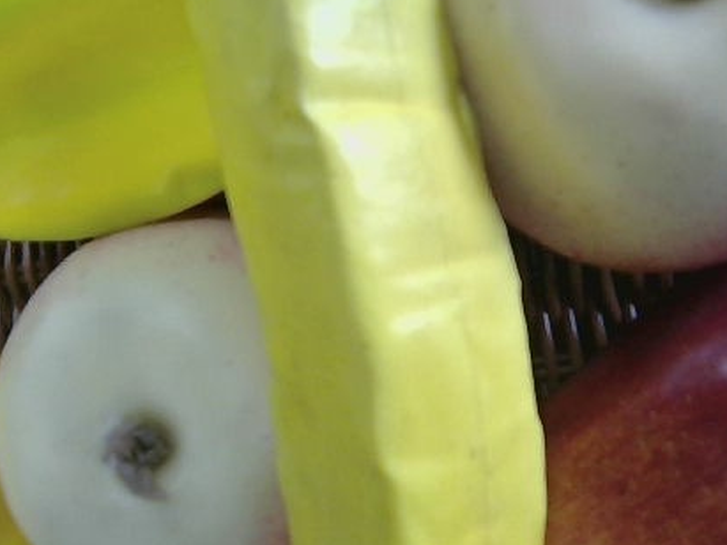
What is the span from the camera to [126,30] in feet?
0.459

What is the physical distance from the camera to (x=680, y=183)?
0.370 ft

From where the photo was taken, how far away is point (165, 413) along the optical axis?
136 mm

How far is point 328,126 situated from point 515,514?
60 millimetres

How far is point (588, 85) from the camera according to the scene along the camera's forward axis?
0.363 feet

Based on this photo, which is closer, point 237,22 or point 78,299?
point 237,22

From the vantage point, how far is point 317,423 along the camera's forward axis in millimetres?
113

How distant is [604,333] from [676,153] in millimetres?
81

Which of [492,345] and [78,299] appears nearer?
[492,345]

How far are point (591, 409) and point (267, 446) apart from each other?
0.182 ft

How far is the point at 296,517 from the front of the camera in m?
0.120

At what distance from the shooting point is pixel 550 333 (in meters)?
0.189

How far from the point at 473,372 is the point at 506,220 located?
0.108ft

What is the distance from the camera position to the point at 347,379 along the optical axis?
0.351 feet

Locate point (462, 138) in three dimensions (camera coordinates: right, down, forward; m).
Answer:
(0.014, -0.019, 0.115)

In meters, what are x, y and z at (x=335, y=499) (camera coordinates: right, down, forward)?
(-0.004, 0.031, 0.113)

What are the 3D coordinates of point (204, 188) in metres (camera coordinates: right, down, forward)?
(-0.029, -0.015, 0.147)

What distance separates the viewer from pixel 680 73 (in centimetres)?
10.7

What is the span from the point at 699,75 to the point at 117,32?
94 millimetres

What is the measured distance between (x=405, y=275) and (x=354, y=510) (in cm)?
3.3
